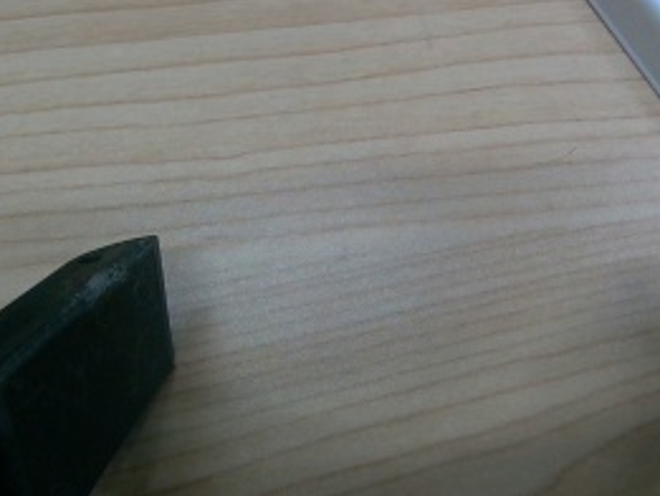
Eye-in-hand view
- What's the distance to the surface at (x=74, y=84) from the camera position? In cm, please. Number only.
= 12.9
- Where along the depth axis is the surface at (x=299, y=353), counting from the camera? In cm, please. Number only.
= 9.9
- Need the farther of the surface at (x=393, y=350) and the surface at (x=44, y=178) from the camera.
= surface at (x=44, y=178)
- Which object has the greater depth, the surface at (x=395, y=380) or the surface at (x=312, y=89)?
= surface at (x=312, y=89)
- How far away from the viewer does the surface at (x=592, y=74) sit? In cm, please. Number only.
= 11.9
